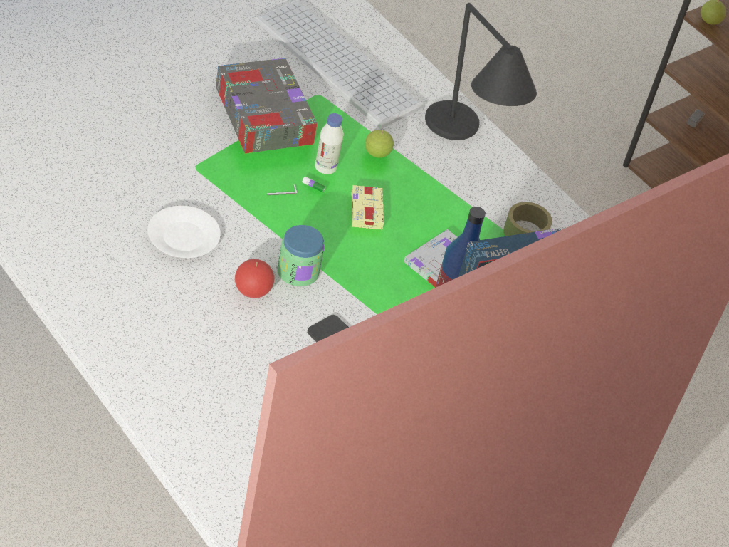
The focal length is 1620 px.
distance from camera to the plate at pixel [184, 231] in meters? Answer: 3.24 m
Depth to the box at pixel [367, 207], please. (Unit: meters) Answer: 3.34 m
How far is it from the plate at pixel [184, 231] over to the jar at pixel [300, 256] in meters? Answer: 0.27 m
